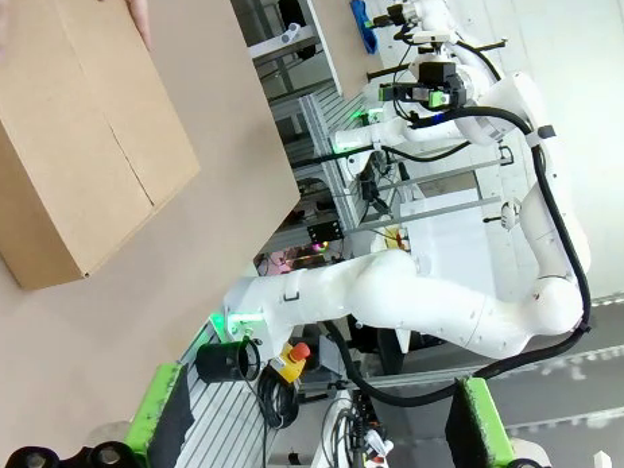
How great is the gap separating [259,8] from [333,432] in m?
2.912

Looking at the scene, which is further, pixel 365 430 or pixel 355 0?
pixel 355 0

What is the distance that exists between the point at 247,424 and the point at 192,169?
0.638 metres

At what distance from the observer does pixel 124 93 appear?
50.0cm

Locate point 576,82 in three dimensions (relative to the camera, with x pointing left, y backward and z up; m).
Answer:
(-1.723, -2.769, 0.995)

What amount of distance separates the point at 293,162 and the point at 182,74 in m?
1.384

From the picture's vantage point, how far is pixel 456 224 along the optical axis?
2.037 m

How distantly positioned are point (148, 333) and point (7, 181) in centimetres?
30.1

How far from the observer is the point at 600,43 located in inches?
102.45

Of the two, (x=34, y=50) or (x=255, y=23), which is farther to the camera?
(x=255, y=23)

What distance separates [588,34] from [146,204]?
3.140 m

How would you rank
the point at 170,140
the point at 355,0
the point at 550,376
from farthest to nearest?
the point at 550,376
the point at 355,0
the point at 170,140

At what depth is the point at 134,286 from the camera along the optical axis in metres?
0.602

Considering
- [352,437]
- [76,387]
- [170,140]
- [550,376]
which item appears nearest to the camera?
[76,387]

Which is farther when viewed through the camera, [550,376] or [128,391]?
[550,376]

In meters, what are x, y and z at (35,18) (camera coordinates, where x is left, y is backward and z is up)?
(0.261, -0.385, 0.212)

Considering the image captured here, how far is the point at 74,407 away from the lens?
18.39 inches

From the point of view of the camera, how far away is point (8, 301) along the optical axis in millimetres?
422

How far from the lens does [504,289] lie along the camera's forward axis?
11.575ft

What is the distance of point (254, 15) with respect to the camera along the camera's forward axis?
3.133 meters

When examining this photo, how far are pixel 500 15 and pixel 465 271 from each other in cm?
178.6

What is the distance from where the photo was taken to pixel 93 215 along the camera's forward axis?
16.93 inches

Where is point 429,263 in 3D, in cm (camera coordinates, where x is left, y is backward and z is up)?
(-51.5, -210.3, -12.7)
